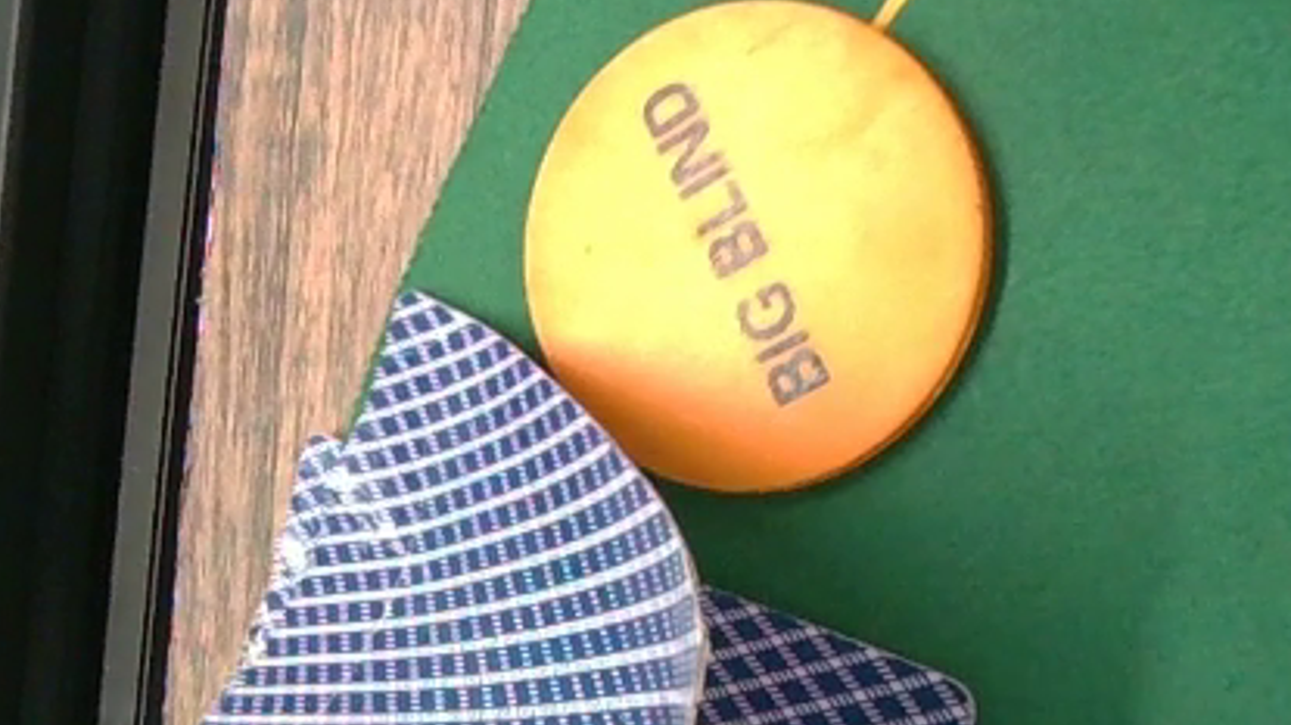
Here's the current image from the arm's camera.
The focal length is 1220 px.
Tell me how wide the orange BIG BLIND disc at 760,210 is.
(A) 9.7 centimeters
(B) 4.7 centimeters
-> B
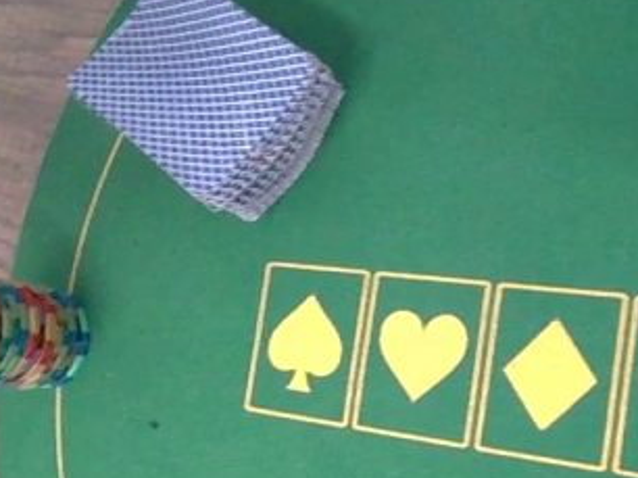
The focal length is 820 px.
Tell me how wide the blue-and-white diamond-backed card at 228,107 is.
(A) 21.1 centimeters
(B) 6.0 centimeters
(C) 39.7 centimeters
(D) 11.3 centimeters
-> B
